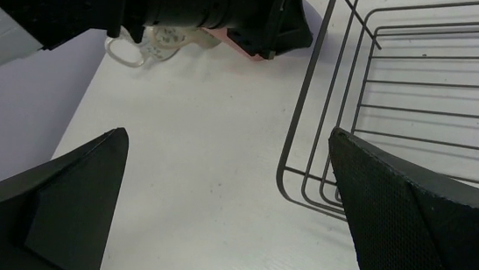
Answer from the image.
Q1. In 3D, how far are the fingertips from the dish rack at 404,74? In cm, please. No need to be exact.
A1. 31

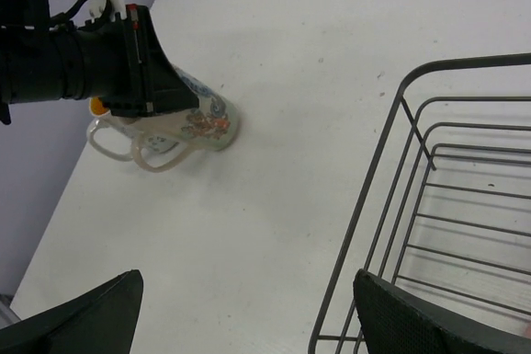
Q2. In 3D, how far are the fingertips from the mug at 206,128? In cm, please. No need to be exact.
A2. 34

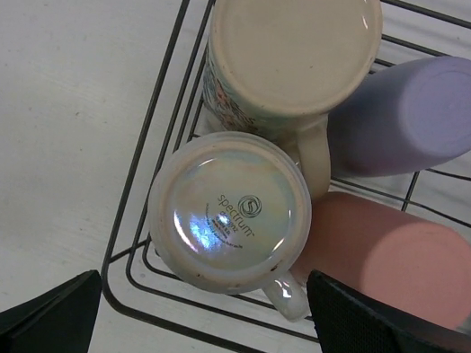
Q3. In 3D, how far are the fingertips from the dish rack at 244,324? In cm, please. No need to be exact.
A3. 21

